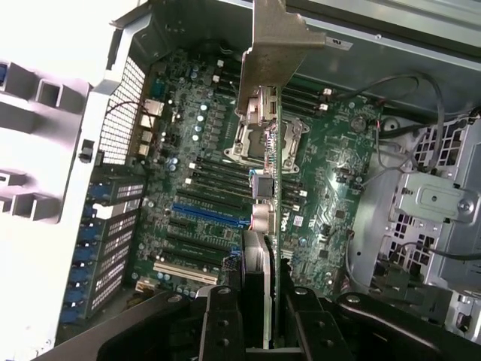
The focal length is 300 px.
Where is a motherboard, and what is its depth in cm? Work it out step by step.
Pixel: (201, 156)
Endpoints: (141, 164), (355, 213)
Apparent size = √((355 − 141)² + (213 − 164)²) = 220 px
Real size ≈ 29.3 cm
Depth = focal length × real size / apparent size = 300 × 29.3 / 220 = 40.0 cm
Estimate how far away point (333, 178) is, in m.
0.396
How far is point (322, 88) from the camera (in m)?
0.388
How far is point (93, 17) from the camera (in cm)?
40.4
